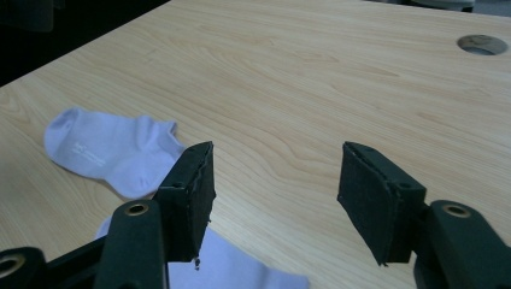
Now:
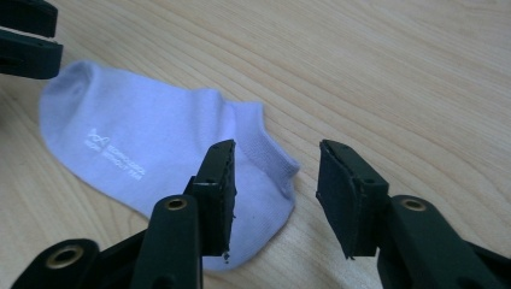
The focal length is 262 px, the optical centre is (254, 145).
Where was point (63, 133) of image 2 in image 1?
[58, 147]
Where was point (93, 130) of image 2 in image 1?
[77, 143]
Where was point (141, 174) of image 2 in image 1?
[103, 164]
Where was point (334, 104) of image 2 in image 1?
[217, 118]
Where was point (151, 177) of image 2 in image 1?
[108, 164]
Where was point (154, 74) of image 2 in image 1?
[116, 112]
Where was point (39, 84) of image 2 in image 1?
[44, 124]
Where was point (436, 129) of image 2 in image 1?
[268, 125]
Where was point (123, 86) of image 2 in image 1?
[96, 119]
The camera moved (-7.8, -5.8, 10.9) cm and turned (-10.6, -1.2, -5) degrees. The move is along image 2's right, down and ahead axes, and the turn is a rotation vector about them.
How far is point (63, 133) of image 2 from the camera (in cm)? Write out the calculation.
Same point in image 1: (58, 147)
Lens distortion: small
With the camera's turn undone = (58, 147) rotated by (10.6, 1.2, 5) degrees = (65, 81)
Parallax in y = 81 − 133 = -52 px
Pixels from centre = 81 − 145 = -64 px
Depth = (focal length × move down − pixels from centre × move ahead) / parallax = (262 × (-5.8) − (-64) × 10.9) / (-52) = (-1519.6 − (-697.6)) / (-52) = -822 / (-52) = 15.8 cm
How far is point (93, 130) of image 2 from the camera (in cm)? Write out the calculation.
Same point in image 1: (77, 143)
Lens distortion: small
With the camera's turn undone = (77, 143) rotated by (10.6, 1.2, 5) degrees = (84, 79)
Parallax in y = 79 − 130 = -51 px
Pixels from centre = 79 − 145 = -66 px
Depth = (focal length × move down − pixels from centre × move ahead) / parallax = (262 × (-5.8) − (-66) × 10.9) / (-51) = (-1519.6 − (-719.4)) / (-51) = -800.2 / (-51) = 15.7 cm
